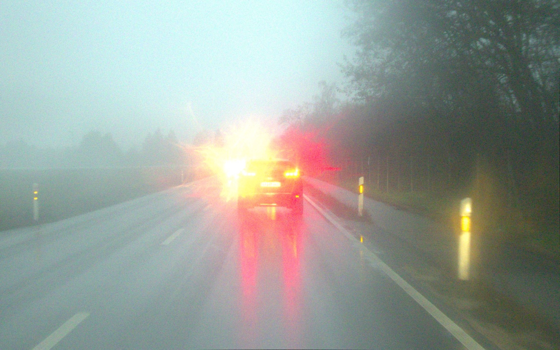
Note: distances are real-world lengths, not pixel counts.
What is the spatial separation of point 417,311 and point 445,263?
2573 mm

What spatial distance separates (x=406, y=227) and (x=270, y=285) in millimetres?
12765

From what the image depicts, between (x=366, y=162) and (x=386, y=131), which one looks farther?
(x=386, y=131)

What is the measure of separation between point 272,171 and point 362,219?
3.14 meters

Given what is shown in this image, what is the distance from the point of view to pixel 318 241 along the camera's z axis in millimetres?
25719

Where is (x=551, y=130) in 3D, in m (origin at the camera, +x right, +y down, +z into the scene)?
(7.89, -1.17, 28.89)

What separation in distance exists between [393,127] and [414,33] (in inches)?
1282

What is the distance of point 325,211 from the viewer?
25395 millimetres

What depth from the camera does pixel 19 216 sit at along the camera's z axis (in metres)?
26.9

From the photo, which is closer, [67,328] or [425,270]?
[67,328]

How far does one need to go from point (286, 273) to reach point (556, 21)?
898 cm

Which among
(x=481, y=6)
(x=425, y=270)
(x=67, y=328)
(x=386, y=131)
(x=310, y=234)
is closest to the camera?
(x=67, y=328)

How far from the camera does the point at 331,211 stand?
83.6 ft

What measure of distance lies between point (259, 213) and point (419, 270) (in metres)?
12.3

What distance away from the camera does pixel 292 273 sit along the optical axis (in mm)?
25449

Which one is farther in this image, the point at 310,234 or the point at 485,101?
the point at 485,101

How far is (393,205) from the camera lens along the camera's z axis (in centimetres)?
2698

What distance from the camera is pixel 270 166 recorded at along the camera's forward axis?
1008 inches

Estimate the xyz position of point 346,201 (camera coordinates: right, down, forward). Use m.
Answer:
(1.84, 0.81, 27.02)

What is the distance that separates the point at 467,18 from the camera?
82.3ft

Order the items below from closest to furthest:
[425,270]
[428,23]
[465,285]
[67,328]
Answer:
[67,328], [465,285], [425,270], [428,23]

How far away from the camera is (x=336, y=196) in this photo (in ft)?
83.9

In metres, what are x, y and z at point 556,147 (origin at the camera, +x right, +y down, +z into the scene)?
(8.06, -0.70, 28.95)
